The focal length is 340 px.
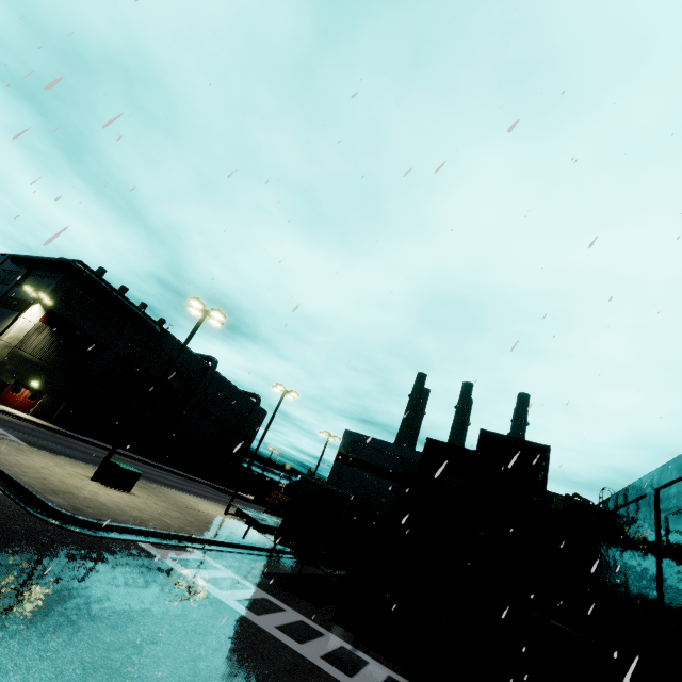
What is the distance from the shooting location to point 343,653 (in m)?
9.20

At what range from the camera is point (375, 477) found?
108 ft

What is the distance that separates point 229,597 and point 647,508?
2117 cm

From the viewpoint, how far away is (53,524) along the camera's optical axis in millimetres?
9133

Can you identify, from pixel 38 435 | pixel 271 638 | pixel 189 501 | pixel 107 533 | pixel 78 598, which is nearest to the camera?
pixel 78 598

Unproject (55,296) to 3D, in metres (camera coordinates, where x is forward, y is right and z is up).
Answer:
(33.59, -28.08, 4.36)

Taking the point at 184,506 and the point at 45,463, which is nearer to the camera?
the point at 45,463

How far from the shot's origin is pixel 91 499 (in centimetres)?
1236

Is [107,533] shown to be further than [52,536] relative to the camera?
Yes

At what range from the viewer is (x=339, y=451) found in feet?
116

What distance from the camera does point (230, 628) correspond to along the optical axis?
25.5ft

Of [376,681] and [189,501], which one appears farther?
[189,501]

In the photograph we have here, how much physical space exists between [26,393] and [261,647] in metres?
38.4

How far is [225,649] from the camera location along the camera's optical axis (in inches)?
266

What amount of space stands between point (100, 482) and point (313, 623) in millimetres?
11825

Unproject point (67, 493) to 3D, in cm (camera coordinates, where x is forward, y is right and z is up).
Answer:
(1170, -938, -525)

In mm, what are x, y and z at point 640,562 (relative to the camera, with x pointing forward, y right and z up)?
(18219, 16027, -11814)

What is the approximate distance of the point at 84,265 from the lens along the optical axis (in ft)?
116

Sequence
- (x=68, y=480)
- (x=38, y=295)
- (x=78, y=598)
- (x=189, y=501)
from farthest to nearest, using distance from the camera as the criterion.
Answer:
(x=38, y=295) > (x=189, y=501) > (x=68, y=480) > (x=78, y=598)

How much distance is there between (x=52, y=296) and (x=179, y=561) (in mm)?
34184

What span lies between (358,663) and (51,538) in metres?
8.40

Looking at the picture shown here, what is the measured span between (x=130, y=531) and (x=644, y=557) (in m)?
24.4

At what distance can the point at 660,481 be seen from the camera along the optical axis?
1722 cm
